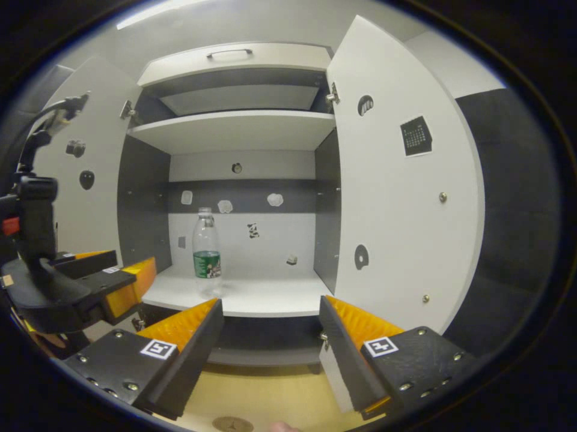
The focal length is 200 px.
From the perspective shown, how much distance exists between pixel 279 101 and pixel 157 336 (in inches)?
26.94

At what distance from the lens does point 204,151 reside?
1.811 feet

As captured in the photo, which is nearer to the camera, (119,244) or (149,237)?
(119,244)

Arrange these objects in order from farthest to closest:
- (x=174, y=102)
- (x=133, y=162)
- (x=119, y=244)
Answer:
(x=174, y=102) > (x=133, y=162) > (x=119, y=244)

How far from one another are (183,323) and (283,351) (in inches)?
18.86

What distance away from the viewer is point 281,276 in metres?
0.52

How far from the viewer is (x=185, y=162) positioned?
55.1 cm

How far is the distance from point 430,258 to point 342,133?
28.5 cm

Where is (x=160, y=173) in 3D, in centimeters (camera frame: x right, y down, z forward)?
(-38.8, -15.5, 48.3)

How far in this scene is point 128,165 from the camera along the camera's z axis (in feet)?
1.04

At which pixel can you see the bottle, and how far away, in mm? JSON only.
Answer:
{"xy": [206, 252], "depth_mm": 386}

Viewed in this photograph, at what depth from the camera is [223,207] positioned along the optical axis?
56.7 cm

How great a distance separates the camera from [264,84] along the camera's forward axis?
406mm

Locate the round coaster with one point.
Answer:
(232, 424)

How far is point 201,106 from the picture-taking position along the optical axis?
19.27 inches

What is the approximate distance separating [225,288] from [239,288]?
3.4 cm

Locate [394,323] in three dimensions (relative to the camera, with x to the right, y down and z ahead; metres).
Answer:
(0.126, 0.137, 0.162)

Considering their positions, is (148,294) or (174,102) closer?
(148,294)

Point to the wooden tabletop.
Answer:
(269,395)

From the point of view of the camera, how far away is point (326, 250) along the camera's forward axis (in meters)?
0.49
